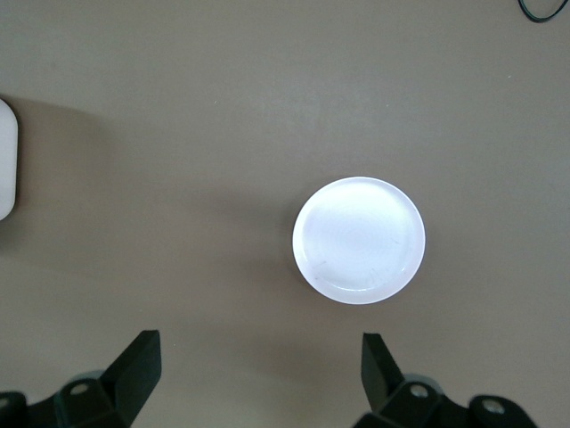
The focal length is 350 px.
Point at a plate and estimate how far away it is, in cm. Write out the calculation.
Position in the image: (359, 234)
Edges: (292, 240), (424, 240)
Span in pixels = 424 - 292 = 132 px
Real span: about 18.6 cm
Depth = focal length * real span / span in pixels = 350 * 18.6 / 132 = 49.3 cm
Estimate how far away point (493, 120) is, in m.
0.46
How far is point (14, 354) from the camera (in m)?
0.60
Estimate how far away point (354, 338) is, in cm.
53.0
